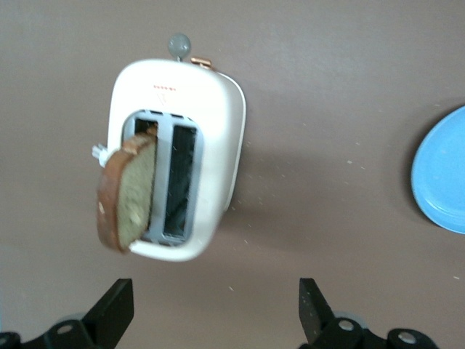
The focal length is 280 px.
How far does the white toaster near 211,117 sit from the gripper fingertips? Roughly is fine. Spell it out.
one hundred sixty-five millimetres

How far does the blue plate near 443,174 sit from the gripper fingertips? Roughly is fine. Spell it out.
four hundred twelve millimetres

